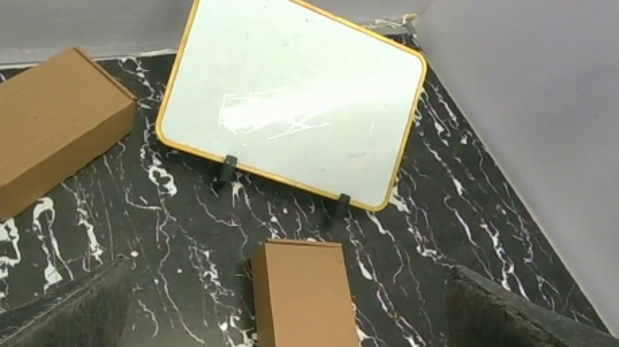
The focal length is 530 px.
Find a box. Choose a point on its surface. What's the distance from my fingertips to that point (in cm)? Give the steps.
Where the fingertips would meet: at (285, 275), depth ≈ 14.9 cm
Box: at (10, 143), depth ≈ 49.0 cm
Forward = object depth - fingertip depth = 49.0 - 14.9 = 34.1 cm
Right of the fingertips ≈ -26.2 cm
Down from the fingertips ≈ -7.9 cm
Straight-line distance = sqrt(forward^2 + right^2 + down^2) = sqrt(34.1^2 + (-26.2)^2 + (-7.9)^2) = 43.7 cm
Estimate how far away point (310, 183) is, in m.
0.64
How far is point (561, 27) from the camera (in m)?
0.78
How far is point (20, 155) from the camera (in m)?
0.49
